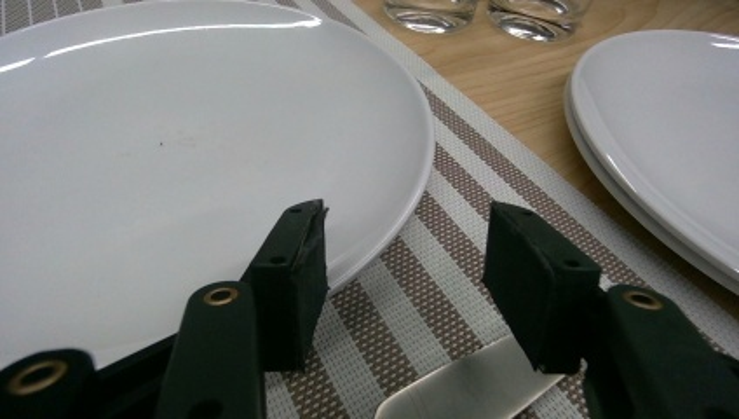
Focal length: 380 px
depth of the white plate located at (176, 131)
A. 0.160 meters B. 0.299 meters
A
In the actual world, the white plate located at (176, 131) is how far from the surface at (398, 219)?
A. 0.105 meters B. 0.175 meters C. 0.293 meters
A
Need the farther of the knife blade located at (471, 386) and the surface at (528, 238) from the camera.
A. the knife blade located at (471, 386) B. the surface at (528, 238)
A
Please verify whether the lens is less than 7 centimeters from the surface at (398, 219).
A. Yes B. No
B
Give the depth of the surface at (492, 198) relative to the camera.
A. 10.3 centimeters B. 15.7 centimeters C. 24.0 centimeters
B
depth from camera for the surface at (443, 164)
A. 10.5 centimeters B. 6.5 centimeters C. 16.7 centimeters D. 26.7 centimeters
C
